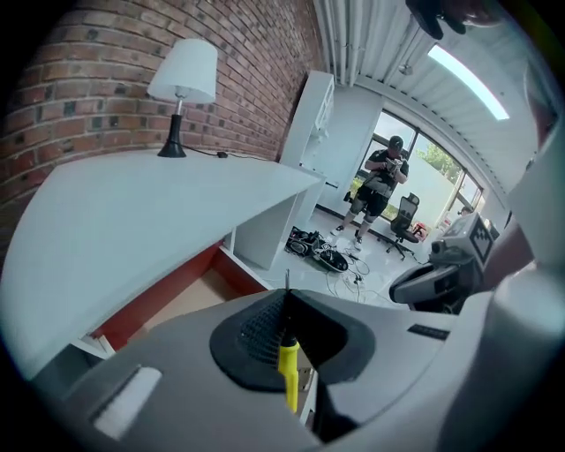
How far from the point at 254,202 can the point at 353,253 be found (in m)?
1.834

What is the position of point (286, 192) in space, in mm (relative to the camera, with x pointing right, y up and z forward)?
(4, 83, 339)

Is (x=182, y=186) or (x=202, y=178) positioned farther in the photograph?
(x=202, y=178)

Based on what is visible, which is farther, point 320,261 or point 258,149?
point 320,261

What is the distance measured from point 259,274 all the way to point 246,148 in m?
1.012

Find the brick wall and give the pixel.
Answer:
[80,79]

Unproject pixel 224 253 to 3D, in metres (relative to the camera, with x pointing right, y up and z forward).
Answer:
(-0.138, -0.066, 0.288)

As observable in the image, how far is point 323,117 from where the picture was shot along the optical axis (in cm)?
146.9

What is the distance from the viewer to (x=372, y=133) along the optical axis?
6.590ft

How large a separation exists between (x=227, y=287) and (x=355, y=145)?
296.4 cm

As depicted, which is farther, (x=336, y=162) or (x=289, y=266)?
(x=336, y=162)

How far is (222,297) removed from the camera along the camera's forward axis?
295 mm

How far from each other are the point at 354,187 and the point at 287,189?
9.190ft

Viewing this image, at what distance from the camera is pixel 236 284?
0.321 m

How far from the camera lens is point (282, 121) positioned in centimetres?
124.2

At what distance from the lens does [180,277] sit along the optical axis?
205 millimetres

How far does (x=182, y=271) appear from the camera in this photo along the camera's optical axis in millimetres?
199

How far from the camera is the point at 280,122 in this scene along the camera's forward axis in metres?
1.217
